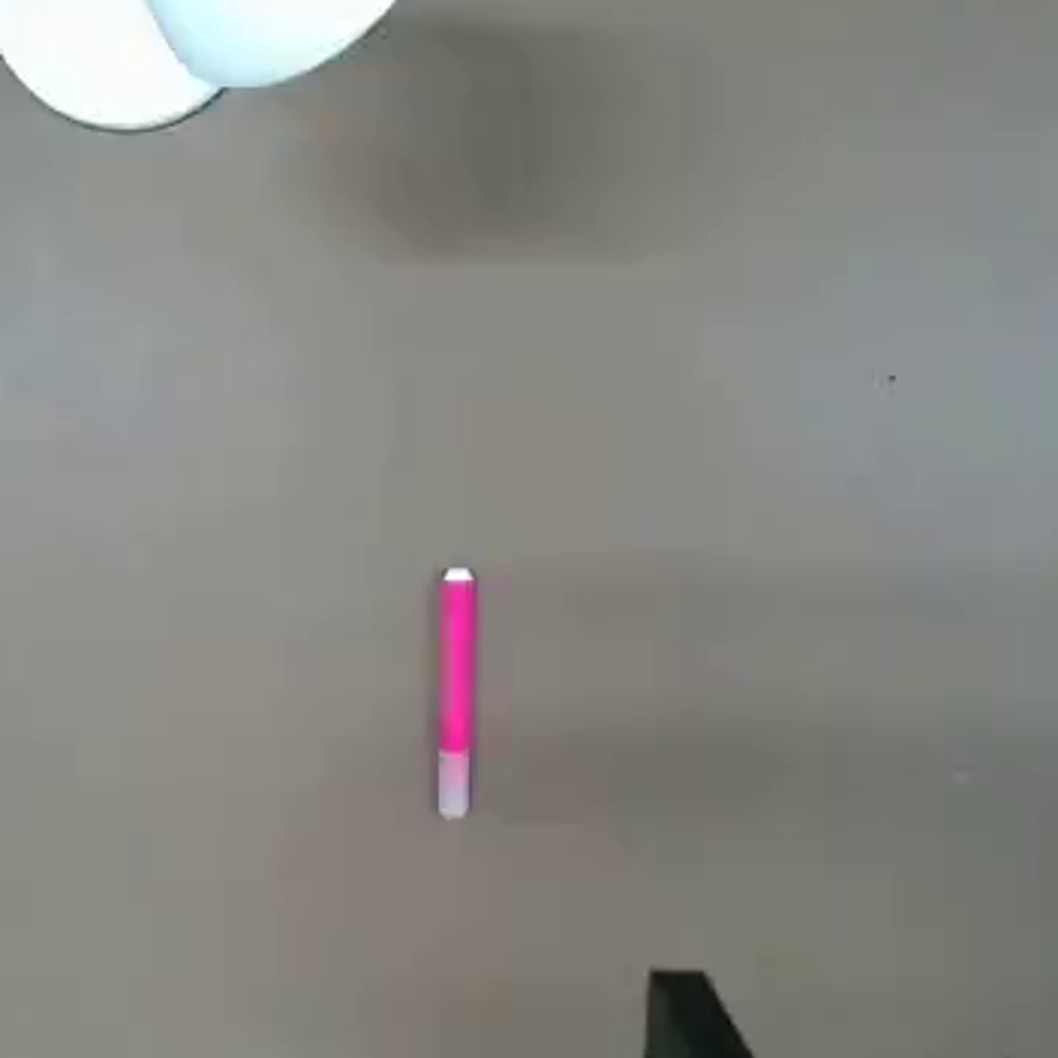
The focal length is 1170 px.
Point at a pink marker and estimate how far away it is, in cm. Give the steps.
Pixel: (458, 590)
Edge pixels: (455, 819), (459, 569)
Size in pixels = √((459 - 455)² + (819 - 569)²) = 250 px
True size ≈ 13.4 cm
Distance from the camera = focal length · true size / size in pixels = 1170 · 13.4 / 250 = 62.7 cm
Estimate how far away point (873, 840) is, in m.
0.641
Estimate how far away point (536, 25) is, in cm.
58.8
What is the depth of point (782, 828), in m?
0.639
